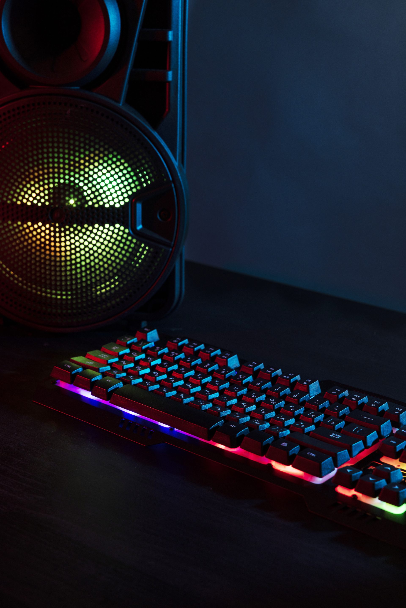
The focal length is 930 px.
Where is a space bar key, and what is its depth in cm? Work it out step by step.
Pixel: (166, 411)
Endpoints: (115, 393), (216, 428)
Size in the image = sqrt((216 - 115)^2 + (428 - 393)^2) = 107 px
Real size: about 9.2 cm
Distance = focal length * real size / size in the image = 930 * 9.2 / 107 = 80.0 cm
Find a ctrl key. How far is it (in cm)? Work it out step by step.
Pixel: (314, 463)
Endpoints: (294, 458), (333, 467)
Size in the image = sqrt((333 - 294)^2 + (467 - 458)^2) = 40 px
Real size: about 3.1 cm
Distance = focal length * real size / size in the image = 930 * 3.1 / 40 = 72.1 cm
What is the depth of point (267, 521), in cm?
68.7
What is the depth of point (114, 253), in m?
1.018
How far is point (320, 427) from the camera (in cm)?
75.6
